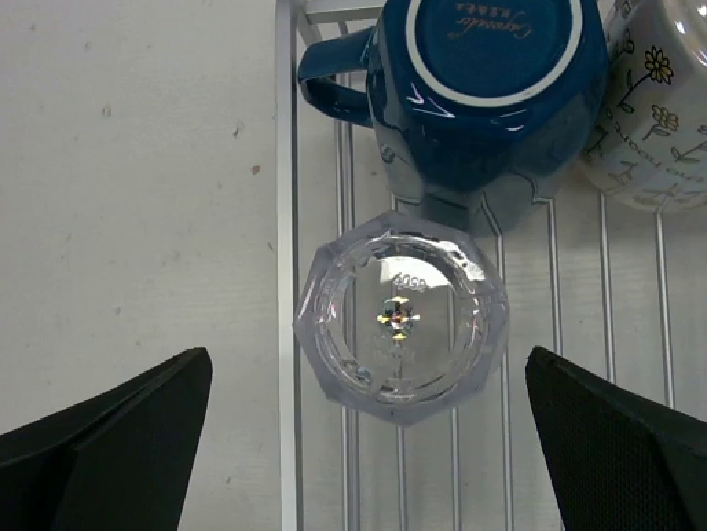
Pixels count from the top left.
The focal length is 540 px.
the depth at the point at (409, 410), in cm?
About 16.5 cm
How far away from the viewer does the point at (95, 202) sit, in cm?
About 34.1 cm
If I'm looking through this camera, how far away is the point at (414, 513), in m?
About 0.286 m
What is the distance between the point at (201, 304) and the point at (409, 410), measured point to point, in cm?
About 19.1 cm
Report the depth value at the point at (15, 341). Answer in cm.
About 34.1 cm
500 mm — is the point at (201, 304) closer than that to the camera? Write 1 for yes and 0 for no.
1
